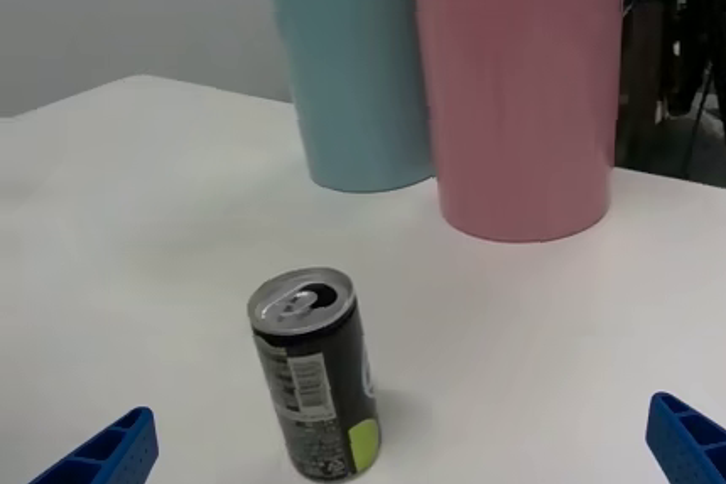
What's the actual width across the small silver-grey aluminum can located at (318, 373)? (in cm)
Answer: roughly 5.0cm
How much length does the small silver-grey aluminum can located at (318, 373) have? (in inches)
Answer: Looks like 4.5in.
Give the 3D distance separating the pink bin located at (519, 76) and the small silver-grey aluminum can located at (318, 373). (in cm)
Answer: Roughly 26.0cm.
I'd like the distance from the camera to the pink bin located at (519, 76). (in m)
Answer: It's 0.461m away.
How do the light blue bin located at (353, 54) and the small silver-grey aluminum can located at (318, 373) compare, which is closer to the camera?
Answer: The small silver-grey aluminum can is the nearer one.
